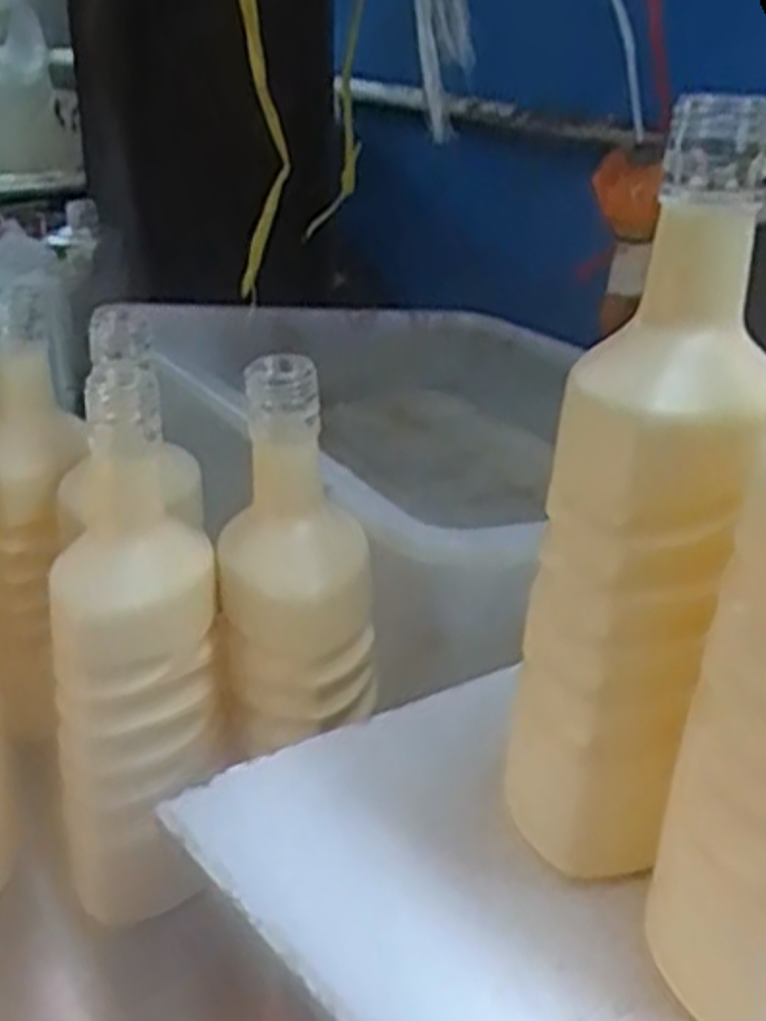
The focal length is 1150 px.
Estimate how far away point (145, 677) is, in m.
0.497
